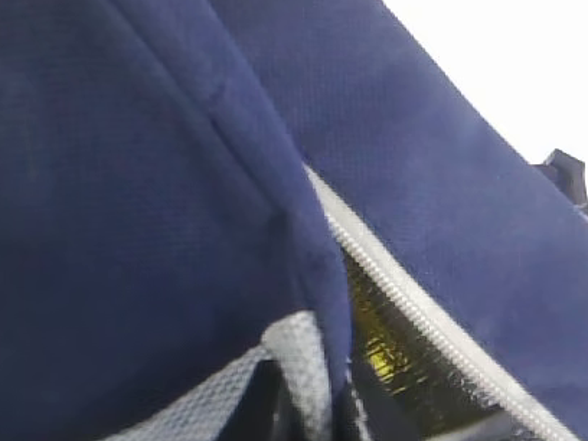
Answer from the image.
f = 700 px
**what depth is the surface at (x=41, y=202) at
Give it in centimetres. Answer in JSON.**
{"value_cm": 11.6}

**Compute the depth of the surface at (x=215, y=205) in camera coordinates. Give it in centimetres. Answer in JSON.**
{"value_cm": 11.8}

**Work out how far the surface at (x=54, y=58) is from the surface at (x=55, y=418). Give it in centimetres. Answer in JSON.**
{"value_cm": 6.3}

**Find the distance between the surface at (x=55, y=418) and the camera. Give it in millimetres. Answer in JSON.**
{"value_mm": 127}

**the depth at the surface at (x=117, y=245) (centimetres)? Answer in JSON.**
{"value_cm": 11.9}

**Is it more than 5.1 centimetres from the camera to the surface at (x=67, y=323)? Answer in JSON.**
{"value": true}

